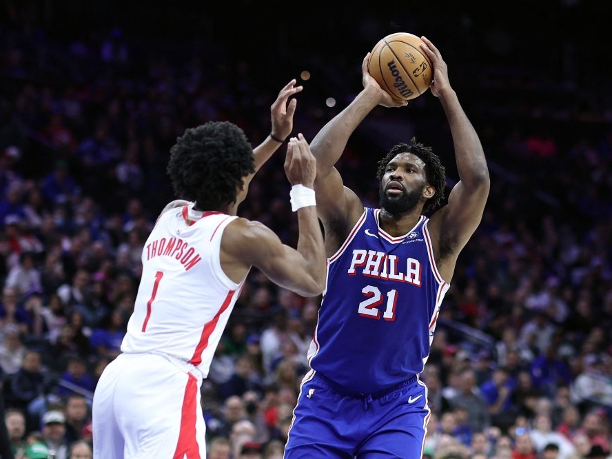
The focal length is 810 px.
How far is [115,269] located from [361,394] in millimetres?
7387

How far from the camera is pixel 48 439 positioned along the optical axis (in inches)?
323

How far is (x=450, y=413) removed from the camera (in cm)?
1054

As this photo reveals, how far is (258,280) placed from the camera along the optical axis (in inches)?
505

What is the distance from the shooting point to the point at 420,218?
5.08 meters

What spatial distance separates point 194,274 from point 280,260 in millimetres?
403

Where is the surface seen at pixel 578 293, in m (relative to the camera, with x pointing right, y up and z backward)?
(5.25, -1.24, -15.57)

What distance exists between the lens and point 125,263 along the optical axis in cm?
1148

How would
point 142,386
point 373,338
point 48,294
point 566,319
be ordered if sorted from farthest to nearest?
point 566,319 > point 48,294 > point 373,338 > point 142,386

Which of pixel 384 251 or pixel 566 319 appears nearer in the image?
pixel 384 251

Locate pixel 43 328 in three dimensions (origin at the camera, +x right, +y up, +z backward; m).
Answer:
(-3.24, -1.22, -10.09)

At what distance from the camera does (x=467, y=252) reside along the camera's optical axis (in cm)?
1612

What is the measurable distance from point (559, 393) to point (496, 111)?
10.5m

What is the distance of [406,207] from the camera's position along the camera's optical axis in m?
4.94

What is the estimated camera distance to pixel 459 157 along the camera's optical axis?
4.95 meters

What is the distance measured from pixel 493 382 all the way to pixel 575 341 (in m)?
2.62

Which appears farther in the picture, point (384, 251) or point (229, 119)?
point (229, 119)

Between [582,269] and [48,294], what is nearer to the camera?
[48,294]

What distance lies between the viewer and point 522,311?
1404 cm

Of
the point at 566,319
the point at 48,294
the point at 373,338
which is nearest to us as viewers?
the point at 373,338

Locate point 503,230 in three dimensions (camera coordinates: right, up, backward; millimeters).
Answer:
(4122, -22, -16904)

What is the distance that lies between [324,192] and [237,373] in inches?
239

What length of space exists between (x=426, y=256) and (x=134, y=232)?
25.6ft
